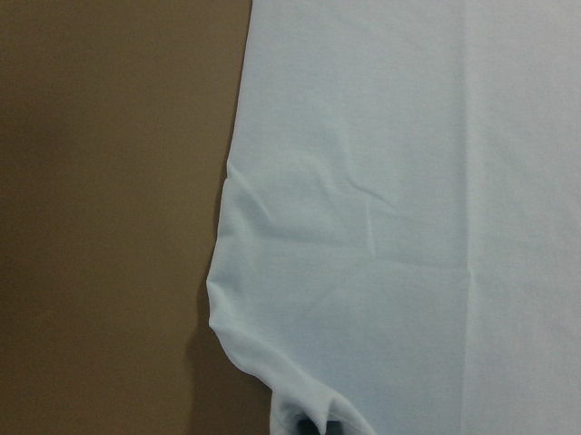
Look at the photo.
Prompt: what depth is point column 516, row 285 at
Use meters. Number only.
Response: 0.240

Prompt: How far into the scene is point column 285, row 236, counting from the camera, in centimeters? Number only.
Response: 21.6

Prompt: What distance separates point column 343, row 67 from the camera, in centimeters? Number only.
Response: 24.8

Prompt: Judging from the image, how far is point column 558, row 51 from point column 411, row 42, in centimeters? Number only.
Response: 11.3

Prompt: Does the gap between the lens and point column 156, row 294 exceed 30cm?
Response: no

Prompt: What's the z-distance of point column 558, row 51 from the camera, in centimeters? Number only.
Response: 29.0

